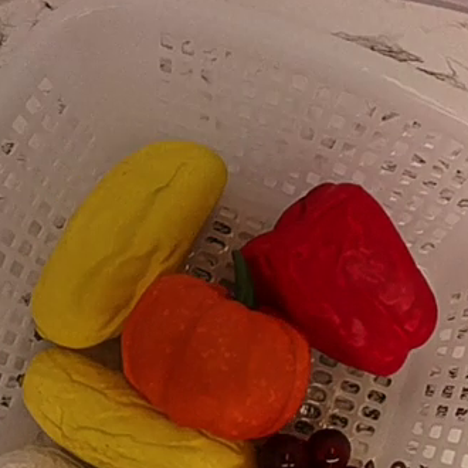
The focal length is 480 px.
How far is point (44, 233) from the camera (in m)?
0.211
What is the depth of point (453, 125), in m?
0.177
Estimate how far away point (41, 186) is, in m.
0.198
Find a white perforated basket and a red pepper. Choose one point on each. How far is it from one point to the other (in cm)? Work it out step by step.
White perforated basket: at (125, 71), depth ≈ 18.6 cm
Red pepper: at (336, 271), depth ≈ 19.6 cm
Difference in the image plane ≈ 12.8 cm
Depth difference = 19.6 - 18.6 = 1.0 cm
Straight-line distance = √(difference in the image plane² + depth difference²) = √(12.8² + 1.0²) = 12.8 cm
